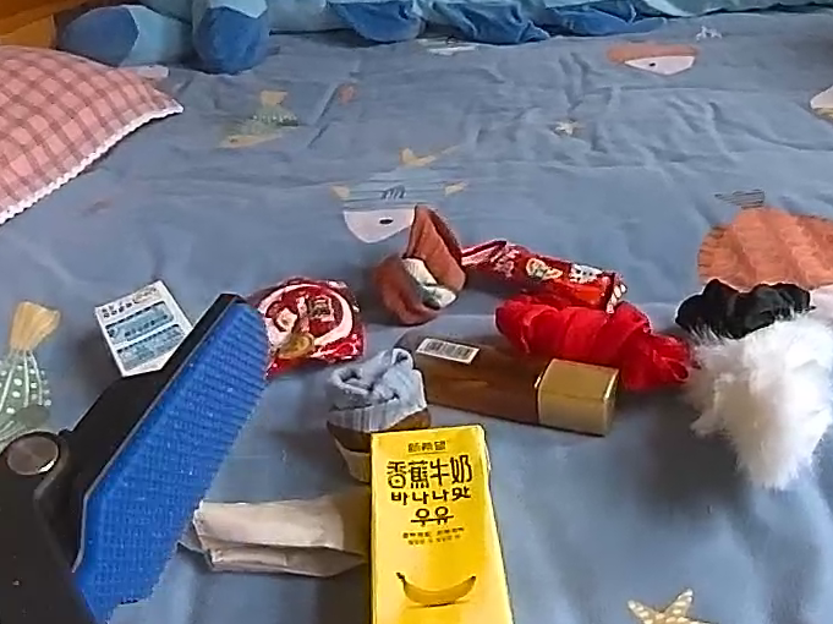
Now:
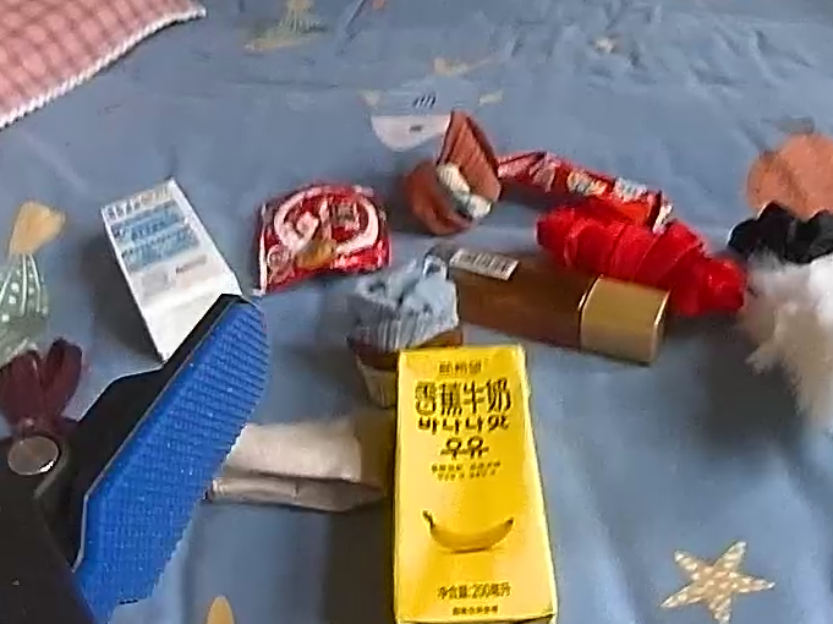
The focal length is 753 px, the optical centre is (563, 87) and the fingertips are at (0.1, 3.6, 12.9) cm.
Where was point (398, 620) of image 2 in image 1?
out of view
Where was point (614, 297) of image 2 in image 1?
[569, 376]
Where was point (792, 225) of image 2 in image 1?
[731, 300]
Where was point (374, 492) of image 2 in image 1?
[355, 558]
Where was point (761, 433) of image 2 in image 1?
[706, 493]
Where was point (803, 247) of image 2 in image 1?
[738, 322]
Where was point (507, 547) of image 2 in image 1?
[471, 600]
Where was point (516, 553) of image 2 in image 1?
[479, 605]
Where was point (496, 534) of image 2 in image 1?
[460, 589]
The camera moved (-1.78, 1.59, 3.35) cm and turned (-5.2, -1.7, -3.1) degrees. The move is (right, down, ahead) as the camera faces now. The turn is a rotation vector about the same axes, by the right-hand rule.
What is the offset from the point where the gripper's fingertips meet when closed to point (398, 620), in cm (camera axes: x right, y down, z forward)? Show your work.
Match in image 1: out of view, so can't triangulate
Depth ≈ 17.5 cm
Right of the camera ≈ -4.8 cm
Down from the camera ≈ 15.5 cm
Offset = (right, down, depth) − fingertips = (-4.8, 15.5, 17.5) − (0.1, 3.6, 12.9) = (-4.9, 11.9, 4.6) cm
Between the fingers? no
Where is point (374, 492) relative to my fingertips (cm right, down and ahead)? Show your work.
Match in image 1: (355, 558)
Lens distortion: too large to triangulate
Depth ≈ 24.5 cm
Right of the camera ≈ -7.0 cm
Down from the camera ≈ 15.1 cm
Offset = (right, down, depth) − fingertips = (-7.0, 15.1, 24.5) − (0.1, 3.6, 12.9) = (-7.1, 11.5, 11.6) cm
Between the fingers? no
